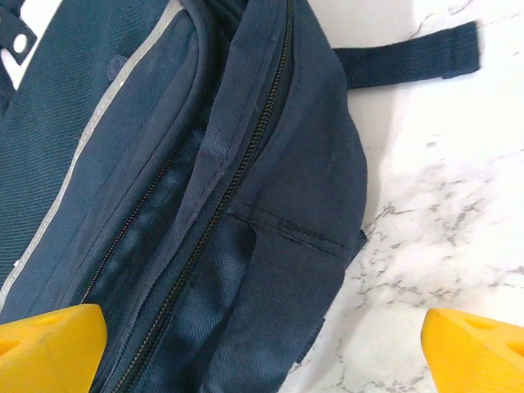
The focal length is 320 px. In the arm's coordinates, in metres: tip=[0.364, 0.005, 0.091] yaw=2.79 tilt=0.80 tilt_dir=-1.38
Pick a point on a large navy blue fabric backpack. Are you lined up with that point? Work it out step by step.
Large navy blue fabric backpack: at (182, 161)
Spot straight below the gripper: (304, 312)
Gap right in the image ≈ -0.055 m
Gap up in the image ≈ 0.065 m
Image right, in the arm's axes = (cos(yaw), sin(yaw)) = (cos(2.79), sin(2.79)) = (-0.939, 0.344)
Image up, in the arm's axes = (-sin(yaw), cos(yaw)) = (-0.344, -0.939)
Move = gap right × image right + gap up × image up = -0.055 × (-0.939, 0.344) + 0.065 × (-0.344, -0.939) = (0.029, -0.080) m
New position = tip + move = (0.364, 0.005) + (0.029, -0.080) = (0.393, -0.075) m
Length of the move = √(0.029² + (-0.080)²) = 0.085 m
Lined up (within 0.02 m)? 0.085 ≥ 0.02, so no
